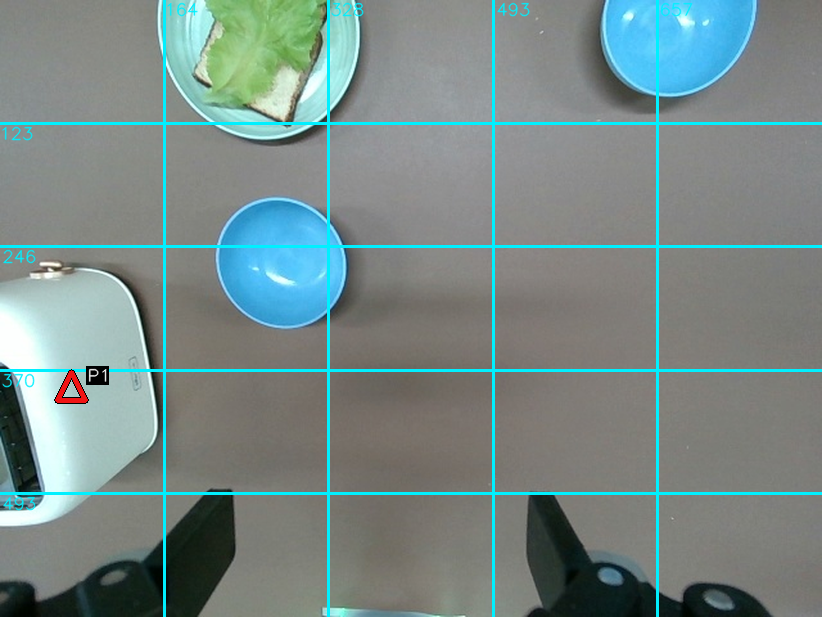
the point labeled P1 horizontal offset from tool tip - Left: 0.307 m
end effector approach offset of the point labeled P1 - 0.288 m
